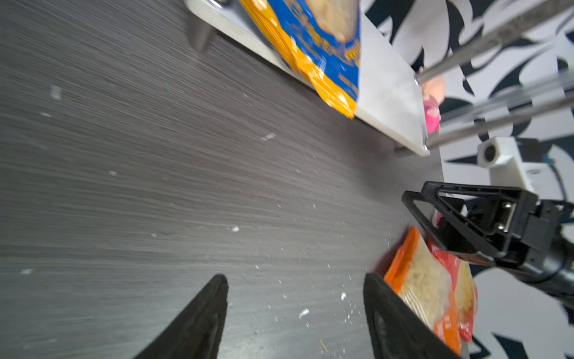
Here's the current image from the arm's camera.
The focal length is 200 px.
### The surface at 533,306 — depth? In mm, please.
~512 mm

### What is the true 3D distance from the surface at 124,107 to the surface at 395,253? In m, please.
~0.471 m

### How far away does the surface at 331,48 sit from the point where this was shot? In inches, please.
~8.6 in

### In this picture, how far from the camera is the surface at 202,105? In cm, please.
~22.0 cm

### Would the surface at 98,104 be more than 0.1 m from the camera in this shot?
yes

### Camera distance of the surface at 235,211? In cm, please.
~22.1 cm

